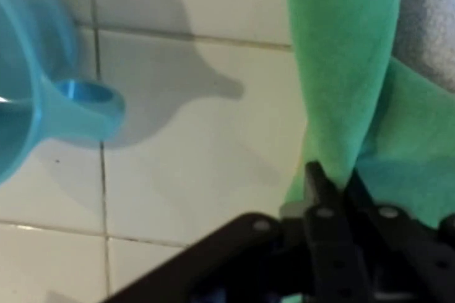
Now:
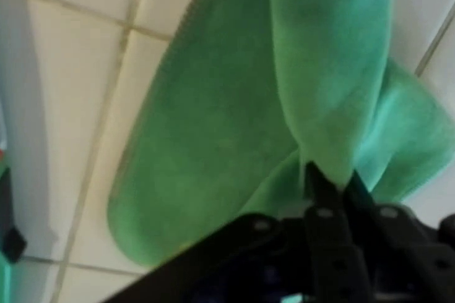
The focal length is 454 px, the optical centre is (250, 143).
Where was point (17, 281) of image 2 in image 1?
out of view
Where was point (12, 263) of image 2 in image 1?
out of view
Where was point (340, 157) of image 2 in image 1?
moved
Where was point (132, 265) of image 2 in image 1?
out of view
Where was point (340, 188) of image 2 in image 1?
on the gripper
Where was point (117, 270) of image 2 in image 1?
out of view
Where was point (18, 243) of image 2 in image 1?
out of view
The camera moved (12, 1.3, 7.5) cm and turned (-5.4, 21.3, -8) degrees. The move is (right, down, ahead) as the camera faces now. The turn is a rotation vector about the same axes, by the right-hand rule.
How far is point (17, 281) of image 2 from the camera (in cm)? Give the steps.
In image 1: out of view, so can't triangulate
Depth ≈ 20.1 cm
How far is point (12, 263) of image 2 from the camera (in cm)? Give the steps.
In image 1: out of view, so can't triangulate
Depth ≈ 18.1 cm
